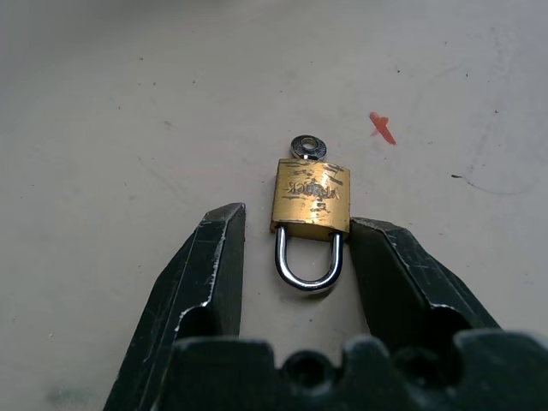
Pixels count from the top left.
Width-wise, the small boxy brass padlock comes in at 2 cm.
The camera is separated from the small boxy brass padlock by 10 cm.
